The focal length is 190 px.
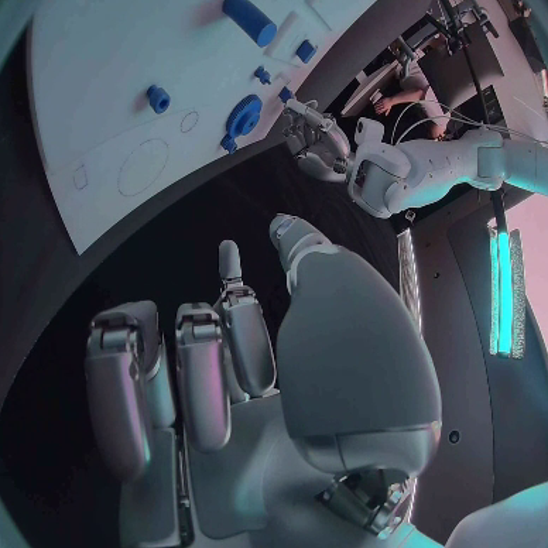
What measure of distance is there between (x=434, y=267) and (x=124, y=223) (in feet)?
8.965

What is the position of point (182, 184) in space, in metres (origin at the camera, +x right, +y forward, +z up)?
(-0.160, 0.299, 0.127)

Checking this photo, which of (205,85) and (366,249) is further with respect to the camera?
(366,249)

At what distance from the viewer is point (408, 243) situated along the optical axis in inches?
97.65

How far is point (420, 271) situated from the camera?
203.1 cm

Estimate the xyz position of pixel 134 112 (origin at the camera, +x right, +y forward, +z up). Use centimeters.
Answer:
(-10.6, 10.3, 10.0)

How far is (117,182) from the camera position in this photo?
0.476ft

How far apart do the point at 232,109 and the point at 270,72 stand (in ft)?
0.213

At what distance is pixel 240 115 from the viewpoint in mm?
222

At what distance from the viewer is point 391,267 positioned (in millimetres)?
2161

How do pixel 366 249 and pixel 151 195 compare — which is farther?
pixel 366 249

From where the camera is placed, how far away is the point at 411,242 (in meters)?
2.432

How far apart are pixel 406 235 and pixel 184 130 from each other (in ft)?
10.999

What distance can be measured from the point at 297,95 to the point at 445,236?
270.0 cm

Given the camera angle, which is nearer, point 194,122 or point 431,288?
point 194,122

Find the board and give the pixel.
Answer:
[130, 74]

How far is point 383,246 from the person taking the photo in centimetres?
207.0

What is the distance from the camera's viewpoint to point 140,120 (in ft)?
0.379
